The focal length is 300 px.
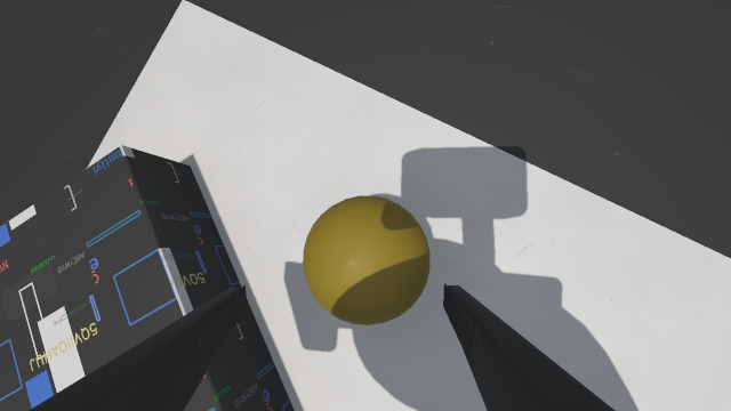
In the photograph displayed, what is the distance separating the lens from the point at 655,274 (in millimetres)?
138

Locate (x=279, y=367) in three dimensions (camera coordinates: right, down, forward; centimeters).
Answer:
(-4.8, 9.1, 16.8)

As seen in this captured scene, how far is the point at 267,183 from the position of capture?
181 millimetres

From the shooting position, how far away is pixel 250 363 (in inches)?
5.98

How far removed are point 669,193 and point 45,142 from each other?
15.31 inches

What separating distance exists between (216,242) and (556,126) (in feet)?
0.646

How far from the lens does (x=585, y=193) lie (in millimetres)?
147

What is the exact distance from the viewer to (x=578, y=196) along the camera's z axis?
0.484 feet

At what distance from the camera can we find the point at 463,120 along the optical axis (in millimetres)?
163

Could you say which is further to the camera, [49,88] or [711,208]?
[49,88]

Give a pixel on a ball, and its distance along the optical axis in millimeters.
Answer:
[367,260], 108 millimeters

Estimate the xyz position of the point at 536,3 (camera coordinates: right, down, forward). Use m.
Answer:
(0.092, -0.109, 0.161)

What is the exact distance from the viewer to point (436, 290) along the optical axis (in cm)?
15.6

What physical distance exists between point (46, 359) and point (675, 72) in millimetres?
333

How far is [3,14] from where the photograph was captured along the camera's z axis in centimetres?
24.4

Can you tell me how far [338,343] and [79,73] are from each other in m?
0.268

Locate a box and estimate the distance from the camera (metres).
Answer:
(120,284), 0.140 metres

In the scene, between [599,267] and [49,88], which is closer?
[599,267]

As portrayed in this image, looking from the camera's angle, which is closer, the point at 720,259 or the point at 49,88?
the point at 720,259
